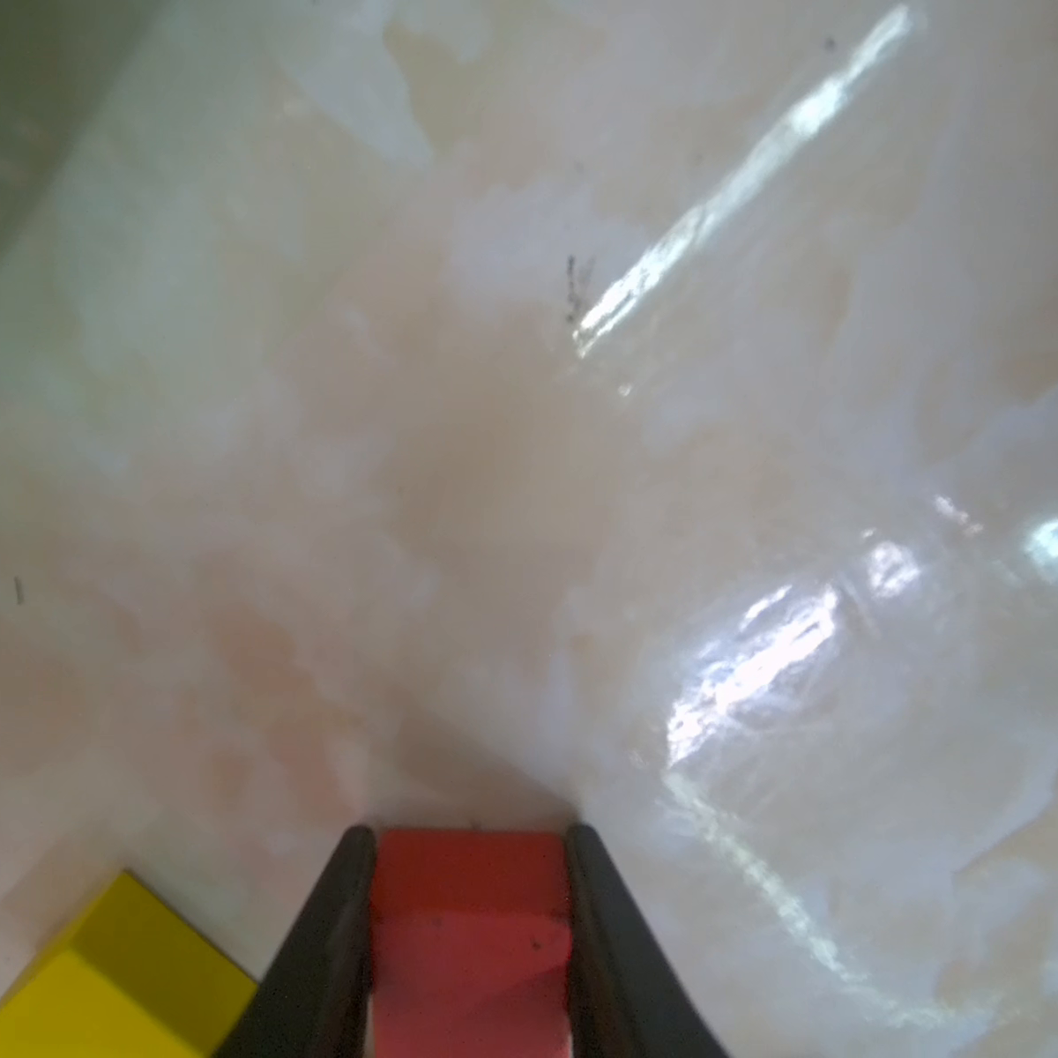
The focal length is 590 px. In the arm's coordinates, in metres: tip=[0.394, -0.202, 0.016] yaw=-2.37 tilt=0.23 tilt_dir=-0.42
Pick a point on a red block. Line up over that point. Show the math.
Red block: at (468, 951)
Going straight down, the gripper lands at: (469, 853)
Offset right in the image: about 0.001 m
Offset up in the image: about -0.005 m
Image right, in the arm's axes = (cos(yaw), sin(yaw)) = (cos(-2.37), sin(-2.37)) = (-0.717, -0.697)
Image up, in the arm's axes = (-sin(yaw), cos(yaw)) = (0.697, -0.717)
Move = offset right * image right + offset up * image up = 0.001 * (-0.717, -0.697) + (-0.005) * (0.697, -0.717) = (-0.004, 0.003) m
Target = tip + move = (0.394, -0.202) + (-0.004, 0.003) = (0.390, -0.199) m
Distance to move = sqrt((-0.004)^2 + 0.003^2) = 0.005 m
Lined up before moving (within 0.02 m)? 0.005 < 0.02, so yes
